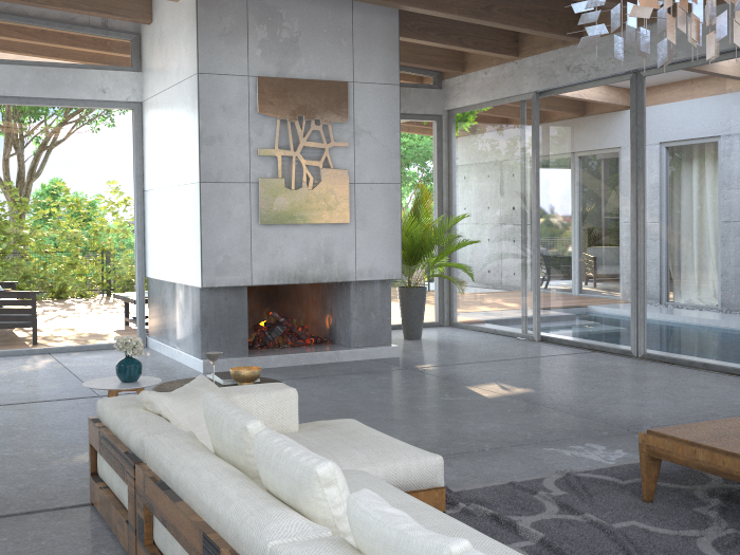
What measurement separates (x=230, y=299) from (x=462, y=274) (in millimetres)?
3932

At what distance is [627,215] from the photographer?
30.1 ft

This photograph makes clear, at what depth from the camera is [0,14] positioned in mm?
9421

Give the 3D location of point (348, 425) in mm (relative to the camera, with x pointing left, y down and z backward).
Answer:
(110, 746, -4752)

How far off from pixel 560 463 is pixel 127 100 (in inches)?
265

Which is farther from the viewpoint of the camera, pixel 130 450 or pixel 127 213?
pixel 127 213

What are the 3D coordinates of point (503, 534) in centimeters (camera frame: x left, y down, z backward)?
(-56, 108, -401)

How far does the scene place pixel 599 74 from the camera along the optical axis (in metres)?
9.22

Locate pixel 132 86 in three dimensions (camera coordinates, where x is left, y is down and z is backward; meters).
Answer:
(2.57, -2.07, -10.05)

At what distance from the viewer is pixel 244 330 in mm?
8698

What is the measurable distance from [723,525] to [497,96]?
738 centimetres

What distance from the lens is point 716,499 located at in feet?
14.5

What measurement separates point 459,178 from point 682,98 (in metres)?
3.64

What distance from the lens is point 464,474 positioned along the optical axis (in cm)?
499

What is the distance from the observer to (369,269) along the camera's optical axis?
911 centimetres

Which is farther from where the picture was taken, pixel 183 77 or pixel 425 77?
pixel 425 77

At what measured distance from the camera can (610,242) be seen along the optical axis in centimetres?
940

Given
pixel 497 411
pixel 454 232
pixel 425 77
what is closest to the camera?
pixel 497 411

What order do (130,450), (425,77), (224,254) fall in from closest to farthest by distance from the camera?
(130,450), (224,254), (425,77)

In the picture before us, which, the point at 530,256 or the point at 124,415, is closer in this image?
the point at 124,415

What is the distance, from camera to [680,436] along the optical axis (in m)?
4.29

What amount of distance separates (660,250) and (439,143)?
12.5 feet

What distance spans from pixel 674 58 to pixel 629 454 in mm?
4348
